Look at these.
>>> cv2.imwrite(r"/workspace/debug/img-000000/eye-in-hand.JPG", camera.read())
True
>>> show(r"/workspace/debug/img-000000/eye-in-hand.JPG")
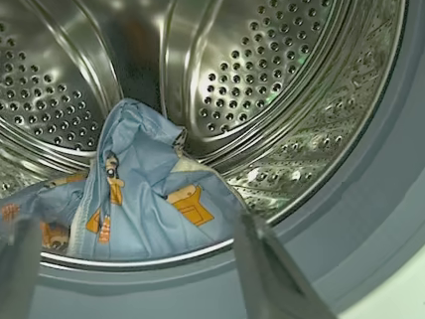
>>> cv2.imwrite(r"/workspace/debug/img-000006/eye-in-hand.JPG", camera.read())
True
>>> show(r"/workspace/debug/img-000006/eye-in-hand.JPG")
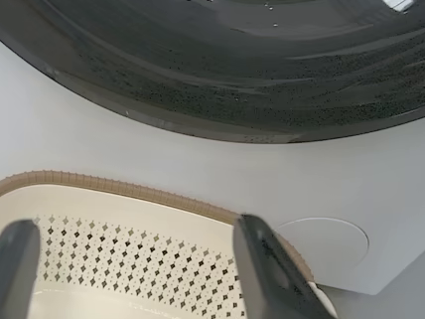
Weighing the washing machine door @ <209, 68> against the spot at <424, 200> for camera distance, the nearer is the washing machine door @ <209, 68>.
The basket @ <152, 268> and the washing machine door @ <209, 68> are 22.4 centimeters apart.
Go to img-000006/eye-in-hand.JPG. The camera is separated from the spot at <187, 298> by 47.8 centimeters.
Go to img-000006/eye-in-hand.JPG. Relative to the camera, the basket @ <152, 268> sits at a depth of 46.2 centimeters.
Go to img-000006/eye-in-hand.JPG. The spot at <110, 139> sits 39.8 centimeters from the camera.
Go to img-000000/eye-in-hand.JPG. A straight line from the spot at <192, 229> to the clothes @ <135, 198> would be 4.7 centimeters long.
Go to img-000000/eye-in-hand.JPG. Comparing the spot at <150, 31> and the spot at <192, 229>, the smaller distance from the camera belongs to the spot at <192, 229>.
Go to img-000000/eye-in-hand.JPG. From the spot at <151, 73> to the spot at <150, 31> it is 4.5 centimeters.
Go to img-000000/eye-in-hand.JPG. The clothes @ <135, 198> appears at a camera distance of 34.7 centimeters.
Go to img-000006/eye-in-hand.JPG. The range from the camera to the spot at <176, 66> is 31.5 centimeters.
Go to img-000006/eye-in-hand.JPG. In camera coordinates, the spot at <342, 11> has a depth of 31.4 centimeters.
